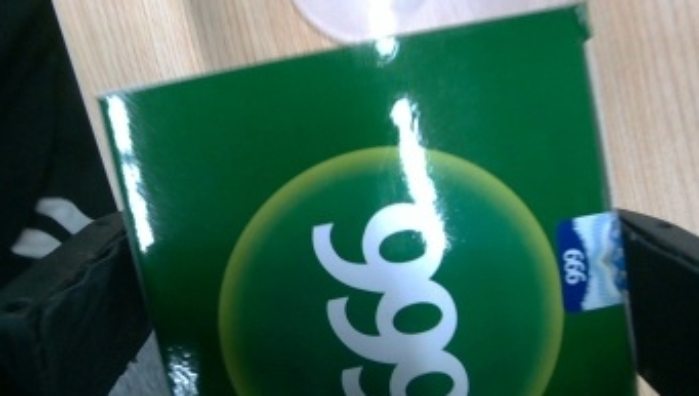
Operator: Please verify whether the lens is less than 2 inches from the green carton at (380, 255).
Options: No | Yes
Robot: No
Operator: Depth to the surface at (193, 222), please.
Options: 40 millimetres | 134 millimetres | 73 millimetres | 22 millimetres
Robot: 73 millimetres
